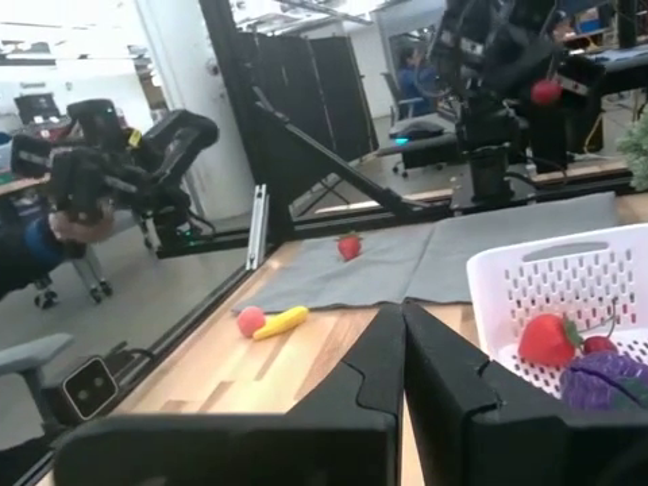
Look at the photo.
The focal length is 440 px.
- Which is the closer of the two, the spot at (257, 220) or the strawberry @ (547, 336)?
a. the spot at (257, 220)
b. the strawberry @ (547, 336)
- b. the strawberry @ (547, 336)
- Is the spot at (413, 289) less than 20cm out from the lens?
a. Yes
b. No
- b. No
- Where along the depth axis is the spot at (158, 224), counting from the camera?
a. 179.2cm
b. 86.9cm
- b. 86.9cm
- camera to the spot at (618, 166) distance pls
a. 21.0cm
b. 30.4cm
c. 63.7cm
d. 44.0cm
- c. 63.7cm
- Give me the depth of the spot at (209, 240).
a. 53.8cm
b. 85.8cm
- b. 85.8cm
